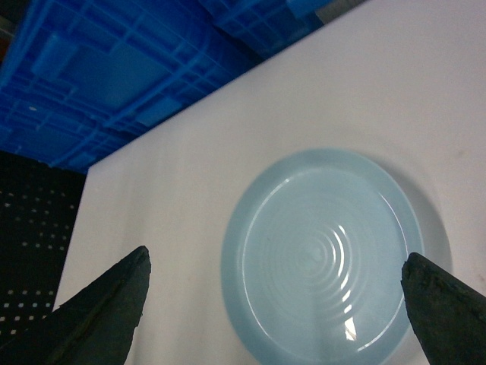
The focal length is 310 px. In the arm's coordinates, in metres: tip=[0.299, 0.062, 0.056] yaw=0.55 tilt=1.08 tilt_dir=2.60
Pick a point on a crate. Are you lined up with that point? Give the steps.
Crate: at (125, 64)
Where the gripper would land, going straight down: (404, 287)
Offset right in the picture ~ -0.282 m
Offset up in the picture ~ 0.294 m
Picture right, in the arm's axes = (cos(yaw), sin(yaw)) = (cos(0.55), sin(0.55)) = (0.853, 0.523)
Picture up, in the arm's axes = (-sin(yaw), cos(yaw)) = (-0.523, 0.853)
Move = offset right * picture right + offset up * picture up = -0.282 * (0.853, 0.523) + 0.294 * (-0.523, 0.853) = (-0.394, 0.103) m
New position = tip + move = (0.299, 0.062) + (-0.394, 0.103) = (-0.095, 0.165) m
Length of the move = sqrt((-0.394)**2 + 0.103**2) = 0.407 m
Lined up (within 0.02 m)? 0.407 >= 0.02, so no
